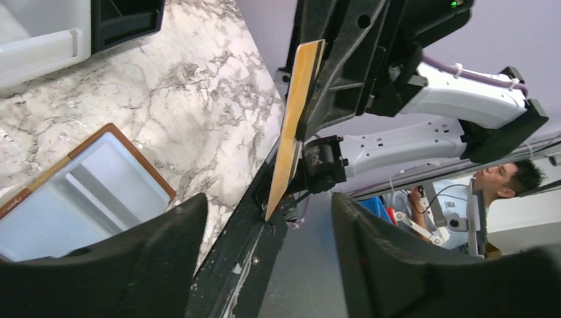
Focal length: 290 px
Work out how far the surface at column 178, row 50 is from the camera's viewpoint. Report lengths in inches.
16.7 in

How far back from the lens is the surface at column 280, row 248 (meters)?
0.520 m

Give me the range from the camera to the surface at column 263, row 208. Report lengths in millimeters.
497 mm

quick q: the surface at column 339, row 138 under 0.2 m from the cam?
no

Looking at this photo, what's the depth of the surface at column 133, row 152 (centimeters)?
29.7 cm

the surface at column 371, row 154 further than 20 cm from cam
yes

